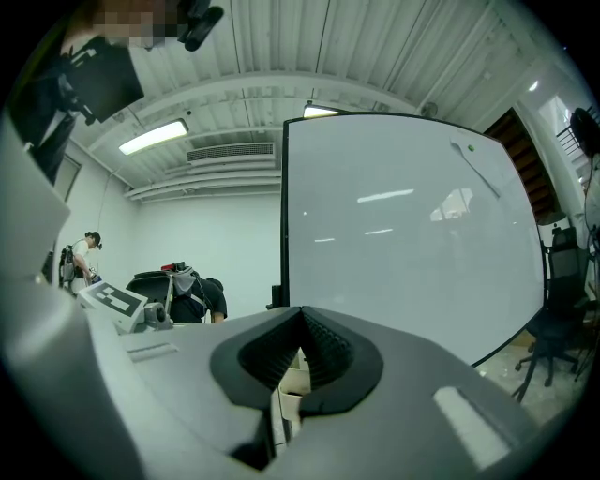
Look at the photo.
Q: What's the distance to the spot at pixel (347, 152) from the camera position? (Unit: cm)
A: Approx. 37.2 cm
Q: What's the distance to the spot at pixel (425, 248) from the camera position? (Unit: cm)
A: Approx. 28.2 cm
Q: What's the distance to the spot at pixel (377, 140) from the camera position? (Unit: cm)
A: Approx. 36.7 cm
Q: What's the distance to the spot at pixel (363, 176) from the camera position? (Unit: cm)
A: Approx. 34.8 cm
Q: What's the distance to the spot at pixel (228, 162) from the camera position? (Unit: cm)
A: Approx. 178.9 cm
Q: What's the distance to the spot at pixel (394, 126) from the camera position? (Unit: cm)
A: Approx. 36.9 cm
